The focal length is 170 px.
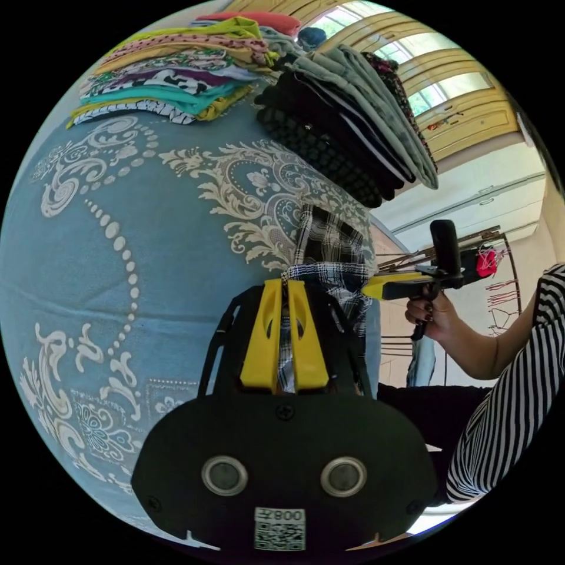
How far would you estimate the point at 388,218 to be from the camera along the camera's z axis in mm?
1372

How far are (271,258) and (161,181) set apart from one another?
0.541 feet

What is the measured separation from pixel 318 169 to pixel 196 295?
32.5 centimetres

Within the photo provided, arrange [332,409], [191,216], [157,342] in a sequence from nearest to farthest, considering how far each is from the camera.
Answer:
1. [332,409]
2. [157,342]
3. [191,216]

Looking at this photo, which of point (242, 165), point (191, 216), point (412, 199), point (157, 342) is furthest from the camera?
point (412, 199)

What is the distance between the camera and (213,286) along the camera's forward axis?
156 mm

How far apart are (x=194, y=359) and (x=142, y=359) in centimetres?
5.1

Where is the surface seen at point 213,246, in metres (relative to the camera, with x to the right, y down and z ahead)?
(-0.073, -0.044, 0.162)

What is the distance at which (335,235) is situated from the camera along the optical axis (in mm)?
250

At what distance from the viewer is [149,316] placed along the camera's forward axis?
4.72 inches

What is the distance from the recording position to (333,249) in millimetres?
245

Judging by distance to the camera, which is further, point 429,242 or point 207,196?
point 429,242

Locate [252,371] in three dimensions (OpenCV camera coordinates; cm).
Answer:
(-1.3, 3.6, 6.6)

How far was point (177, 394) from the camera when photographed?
0.118 meters

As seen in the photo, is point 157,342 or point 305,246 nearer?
point 157,342

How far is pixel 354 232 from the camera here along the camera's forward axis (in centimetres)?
26.6

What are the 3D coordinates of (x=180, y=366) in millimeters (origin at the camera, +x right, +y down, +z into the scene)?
(-95, 73, 126)

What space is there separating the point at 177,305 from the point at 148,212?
10.4cm

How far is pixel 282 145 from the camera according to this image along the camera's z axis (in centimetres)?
24.6

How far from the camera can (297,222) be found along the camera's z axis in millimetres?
228

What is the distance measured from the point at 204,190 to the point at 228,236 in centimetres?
6.7
